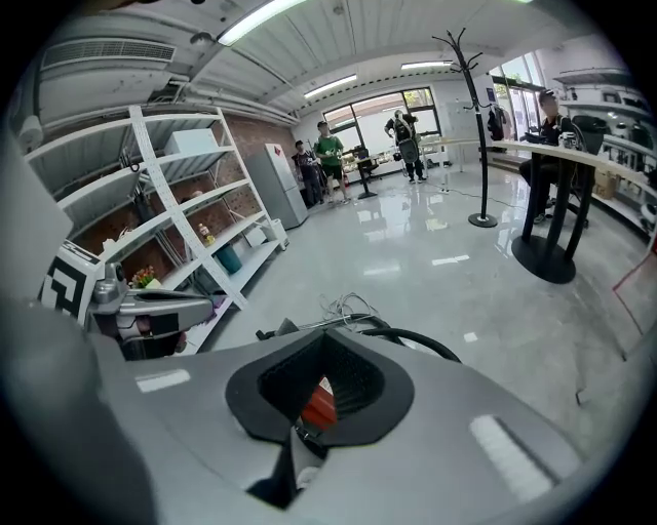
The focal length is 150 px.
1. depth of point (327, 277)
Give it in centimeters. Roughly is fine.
It's 120 cm away.
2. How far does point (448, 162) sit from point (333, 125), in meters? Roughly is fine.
It's about 3.58 m.
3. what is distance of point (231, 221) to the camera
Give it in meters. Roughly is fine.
1.89 m.
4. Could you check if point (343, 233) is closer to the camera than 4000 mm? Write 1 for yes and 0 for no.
1
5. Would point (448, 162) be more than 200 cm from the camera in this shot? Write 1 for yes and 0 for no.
1
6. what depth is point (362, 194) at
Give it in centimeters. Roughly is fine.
Approximately 292 cm.
